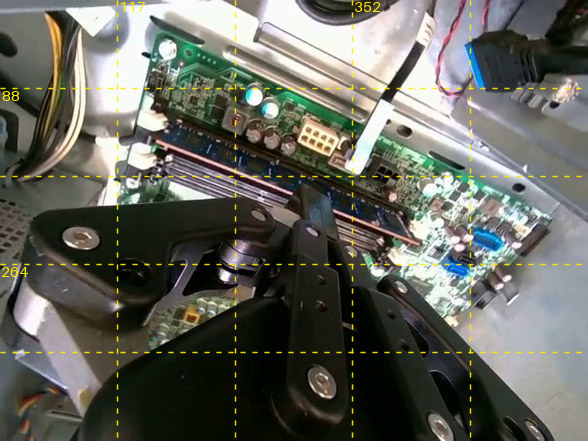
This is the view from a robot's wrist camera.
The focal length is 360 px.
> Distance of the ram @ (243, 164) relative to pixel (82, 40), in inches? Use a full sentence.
The direct distance between pixel (82, 40) and the ram @ (243, 164) works out to 3.8 inches.
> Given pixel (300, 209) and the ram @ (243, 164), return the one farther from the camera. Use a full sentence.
Looking at pixel (300, 209) and the ram @ (243, 164), the one further back is the ram @ (243, 164).
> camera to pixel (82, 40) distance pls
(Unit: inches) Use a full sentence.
The distance from the camera to pixel (82, 40) is 6.6 inches.
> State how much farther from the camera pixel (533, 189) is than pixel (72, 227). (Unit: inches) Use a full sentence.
The distance from the camera to pixel (533, 189) minus the distance to pixel (72, 227) comes out to 6.0 inches.
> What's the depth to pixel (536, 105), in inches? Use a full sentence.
The estimated depth of pixel (536, 105) from the camera is 5.5 inches.
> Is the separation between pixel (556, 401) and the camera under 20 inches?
yes
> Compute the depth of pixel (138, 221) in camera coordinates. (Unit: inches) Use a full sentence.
From where the picture was taken, pixel (138, 221) is about 3.3 inches away.
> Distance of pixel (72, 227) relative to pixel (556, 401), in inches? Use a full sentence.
As the crow flies, pixel (556, 401) to pixel (72, 227) is 9.5 inches.
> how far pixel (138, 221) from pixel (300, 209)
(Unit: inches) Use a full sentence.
A straight line from pixel (138, 221) to pixel (300, 209) would be 2.8 inches long.
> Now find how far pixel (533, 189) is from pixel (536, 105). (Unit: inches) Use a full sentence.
The distance separating pixel (536, 105) and pixel (533, 189) is roughly 4.0 inches.
